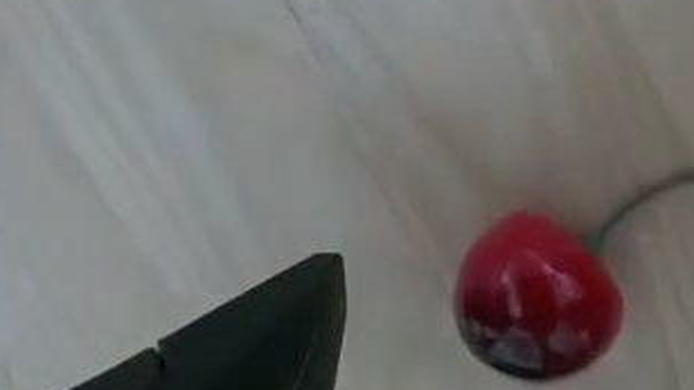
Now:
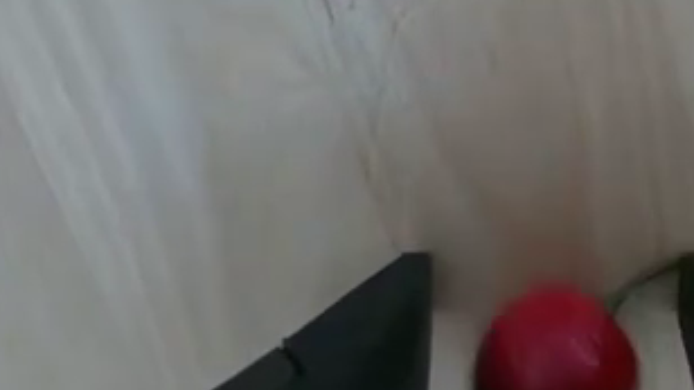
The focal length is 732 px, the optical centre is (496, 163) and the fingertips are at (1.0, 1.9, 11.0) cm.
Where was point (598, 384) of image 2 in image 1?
[579, 304]
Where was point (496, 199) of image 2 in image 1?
[474, 157]
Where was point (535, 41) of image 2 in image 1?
[479, 13]
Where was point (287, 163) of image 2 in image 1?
[290, 154]
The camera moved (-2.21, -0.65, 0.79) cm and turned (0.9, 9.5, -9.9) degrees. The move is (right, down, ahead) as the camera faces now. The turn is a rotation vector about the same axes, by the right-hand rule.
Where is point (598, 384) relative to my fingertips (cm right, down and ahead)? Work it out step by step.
Same point in image 1: (579, 304)
Lens distortion: small
Without the rotation = (579, 304) rotated by (-0.9, -9.5, 9.9) degrees = (431, 317)
Shift in x = 431 - 598 = -167 px
Pixels from centre = 431 - 496 = -65 px
Depth = (focal length * move right - pixels from centre * move ahead) / shift = (732 * (-2.21) - (-65) * 0.79) / (-167) = (-1617.72 - (-51.35)) / (-167) = -1566.37 / (-167) = 9.4 cm
Right of the camera = (x - centre x) * depth / focal length = (598 - 496) * 9.4 / 732 = 1.3 cm
Down from the camera = (y - centre y) * depth / focal length = (384 - 163) * 9.4 / 732 = 2.8 cm
From the fingertips = (right, down, depth) - fingertips = (1.3, 2.8, 9.4) - (1.0, 1.9, 11.0) = (0.3, 0.9, -1.6) cm
Would the fingertips close on that exact spot? yes
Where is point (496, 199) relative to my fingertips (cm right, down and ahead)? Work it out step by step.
Same point in image 1: (474, 157)
Lens distortion: small
Without the rotation = (474, 157) rotated by (-0.9, -9.5, 9.9) degrees = (352, 154)
Shift in x = 352 - 496 = -144 px
Pixels from centre = 352 - 496 = -144 px
Depth = (focal length * move right - pixels from centre * move ahead) / shift = (732 * (-2.21) - (-144) * 0.79) / (-144) = (-1617.72 - (-113.76)) / (-144) = -1503.96 / (-144) = 10.4 cm
Right of the camera = (x - centre x) * depth / focal length = (496 - 496) * 10.4 / 732 = 0.0 cm
Down from the camera = (y - centre y) * depth / focal length = (199 - 163) * 10.4 / 732 = 0.5 cm
From the fingertips = (right, down, depth) - fingertips = (0.0, 0.5, 10.4) - (1.0, 1.9, 11.0) = (-1.0, -1.4, -0.6) cm
Would the fingertips close on that exact spot? maybe
